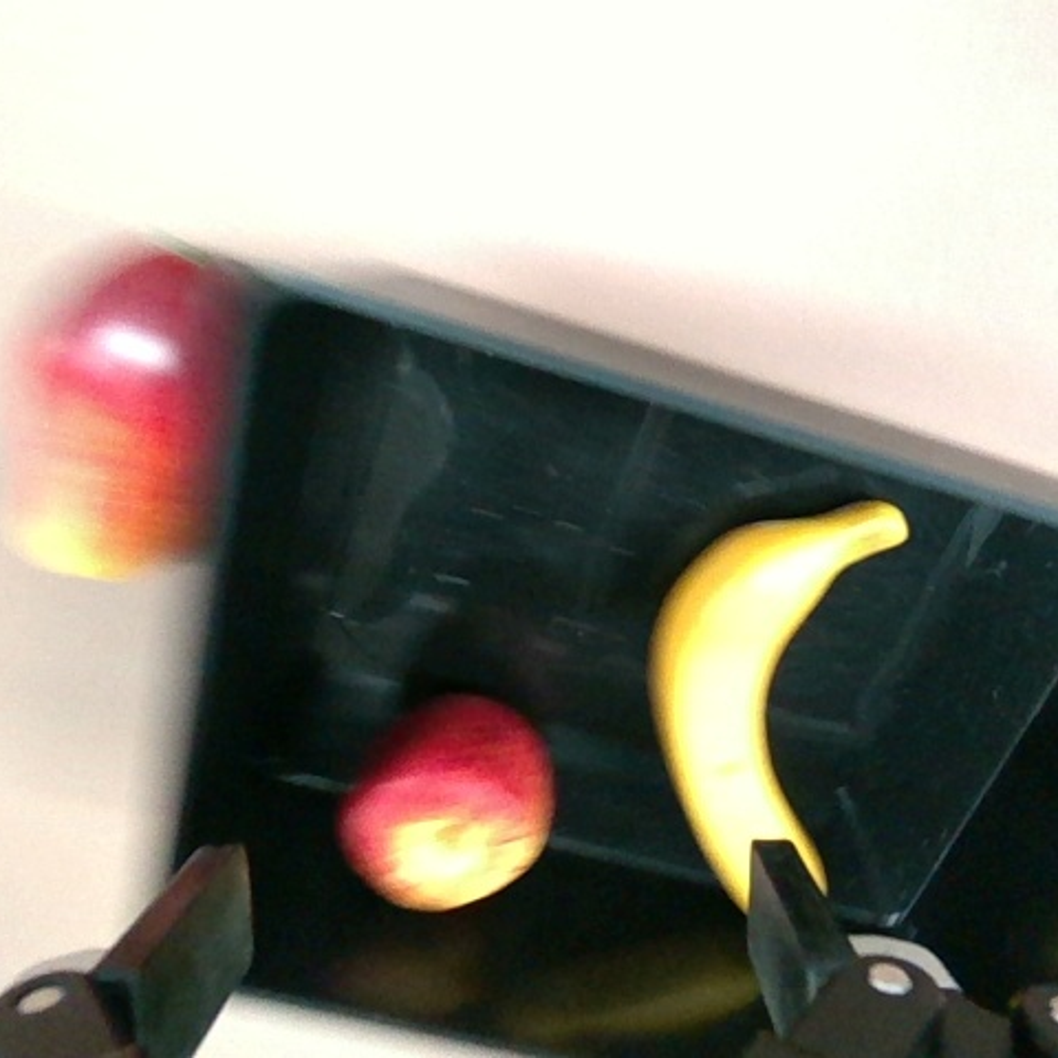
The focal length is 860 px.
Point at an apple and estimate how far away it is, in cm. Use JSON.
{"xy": [450, 803], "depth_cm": 30.0}
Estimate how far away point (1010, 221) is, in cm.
26.8
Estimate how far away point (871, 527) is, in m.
0.30
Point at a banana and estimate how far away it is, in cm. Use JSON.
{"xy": [730, 616], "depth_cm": 30.3}
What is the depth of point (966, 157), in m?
0.26
